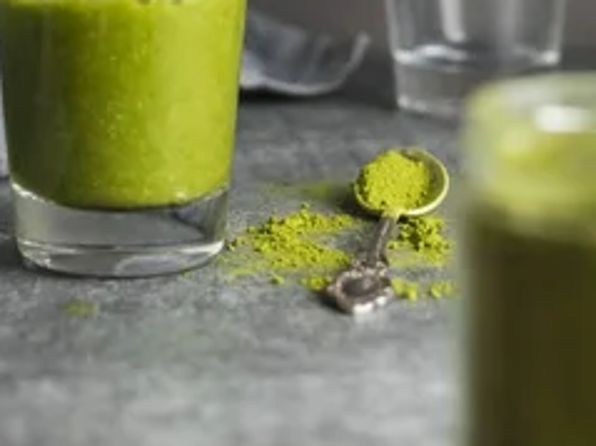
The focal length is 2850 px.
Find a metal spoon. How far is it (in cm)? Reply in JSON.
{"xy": [372, 257], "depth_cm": 79.0}
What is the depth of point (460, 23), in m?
0.992
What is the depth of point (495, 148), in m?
0.609
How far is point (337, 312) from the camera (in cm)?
75.2
